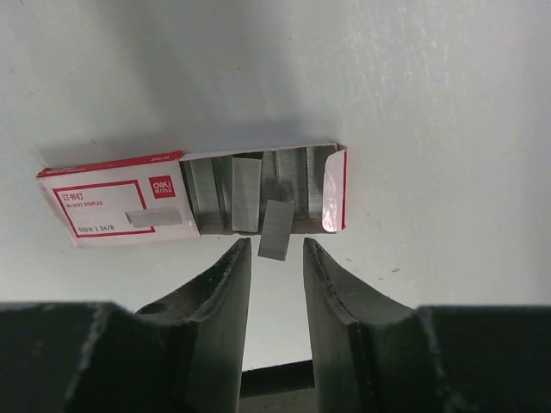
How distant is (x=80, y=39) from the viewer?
132 millimetres

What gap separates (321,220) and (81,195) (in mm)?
110

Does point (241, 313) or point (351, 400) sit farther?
point (241, 313)

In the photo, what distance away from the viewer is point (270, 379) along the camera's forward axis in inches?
8.66

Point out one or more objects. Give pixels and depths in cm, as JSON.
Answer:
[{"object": "short grey staple strip", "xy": [275, 225], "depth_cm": 14.5}, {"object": "red-and-white staple box", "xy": [116, 206], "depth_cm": 15.3}]

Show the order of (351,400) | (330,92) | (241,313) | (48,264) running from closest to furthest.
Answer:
1. (351,400)
2. (241,313)
3. (330,92)
4. (48,264)

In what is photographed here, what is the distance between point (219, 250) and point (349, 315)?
115 mm

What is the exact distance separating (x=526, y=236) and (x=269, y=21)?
0.149 meters

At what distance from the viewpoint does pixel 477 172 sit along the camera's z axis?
144mm

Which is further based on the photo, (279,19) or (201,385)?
(279,19)

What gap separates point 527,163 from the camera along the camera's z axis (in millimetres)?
141

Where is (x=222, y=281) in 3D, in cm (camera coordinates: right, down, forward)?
(-1.6, 2.1, 9.5)

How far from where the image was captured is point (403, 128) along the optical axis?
0.454 ft

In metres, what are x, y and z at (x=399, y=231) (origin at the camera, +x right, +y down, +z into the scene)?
(0.058, 0.011, 0.161)

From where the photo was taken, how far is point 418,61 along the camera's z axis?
0.414 ft

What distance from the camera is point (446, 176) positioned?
5.77 inches

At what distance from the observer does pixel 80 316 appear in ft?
0.111

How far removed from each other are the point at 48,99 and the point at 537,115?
0.203 meters
